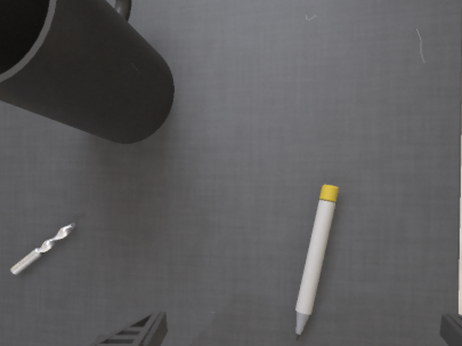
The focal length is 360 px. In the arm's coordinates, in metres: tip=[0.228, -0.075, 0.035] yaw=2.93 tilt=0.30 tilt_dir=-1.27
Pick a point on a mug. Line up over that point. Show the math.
Mug: at (72, 54)
Going straight down, the gripper lands at: (312, 272)
Offset right in the image ~ -0.102 m
Offset up in the image ~ 0.108 m
Image right, in the arm's axes = (cos(yaw), sin(yaw)) = (cos(2.93), sin(2.93)) = (-0.978, 0.210)
Image up, in the arm's axes = (-sin(yaw), cos(yaw)) = (-0.210, -0.978)
Move = offset right * image right + offset up * image up = -0.102 * (-0.978, 0.210) + 0.108 * (-0.210, -0.978) = (0.077, -0.127) m
Target = tip + move = (0.228, -0.075) + (0.077, -0.127) = (0.305, -0.202) m
Length of the move = sqrt(0.077**2 + (-0.127)**2) = 0.149 m
Lined up to begin with (within 0.02 m)? 0.149 >= 0.02, so no
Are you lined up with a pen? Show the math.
Pen: at (315, 256)
Going straight down, the gripper lands at: (312, 272)
Offset right in the image ~ 0.002 m
Offset up in the image ~ 0.011 m
Image right, in the arm's axes = (cos(yaw), sin(yaw)) = (cos(2.93), sin(2.93)) = (-0.978, 0.210)
Image up, in the arm's axes = (-sin(yaw), cos(yaw)) = (-0.210, -0.978)
Move = offset right * image right + offset up * image up = 0.002 * (-0.978, 0.210) + 0.011 * (-0.210, -0.978) = (-0.004, -0.010) m
Target = tip + move = (0.228, -0.075) + (-0.004, -0.010) = (0.224, -0.085) m
Length of the move = sqrt((-0.004)**2 + (-0.010)**2) = 0.011 m
Lined up (within 0.02 m)? 0.011 < 0.02, so yes
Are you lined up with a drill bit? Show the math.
Drill bit: at (41, 250)
Going straight down, the gripper lands at: (312, 272)
Offset right in the image ~ -0.201 m
Offset up in the image ~ 0.012 m
Image right, in the arm's axes = (cos(yaw), sin(yaw)) = (cos(2.93), sin(2.93)) = (-0.978, 0.210)
Image up, in the arm's axes = (-sin(yaw), cos(yaw)) = (-0.210, -0.978)
Move = offset right * image right + offset up * image up = -0.201 * (-0.978, 0.210) + 0.012 * (-0.210, -0.978) = (0.194, -0.054) m
Target = tip + move = (0.228, -0.075) + (0.194, -0.054) = (0.422, -0.129) m
Length of the move = sqrt(0.194**2 + (-0.054)**2) = 0.201 m
Lined up (within 0.02 m)? 0.201 >= 0.02, so no
